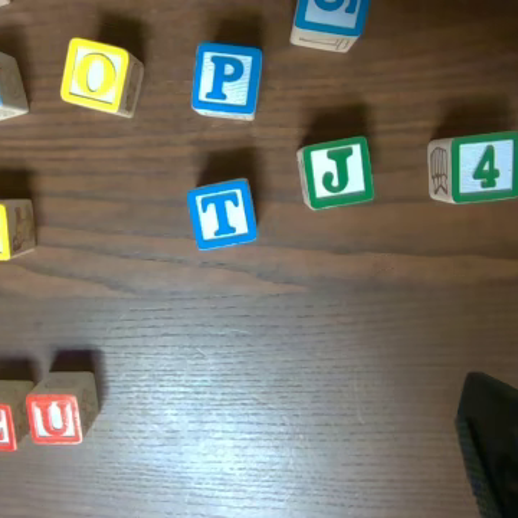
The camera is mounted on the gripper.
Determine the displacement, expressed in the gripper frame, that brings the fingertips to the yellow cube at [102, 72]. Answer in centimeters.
left 5.0, up 5.9, forward 16.6
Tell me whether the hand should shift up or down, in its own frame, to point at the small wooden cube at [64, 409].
down
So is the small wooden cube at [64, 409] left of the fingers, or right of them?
left
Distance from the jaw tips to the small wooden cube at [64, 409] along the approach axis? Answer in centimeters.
12.8
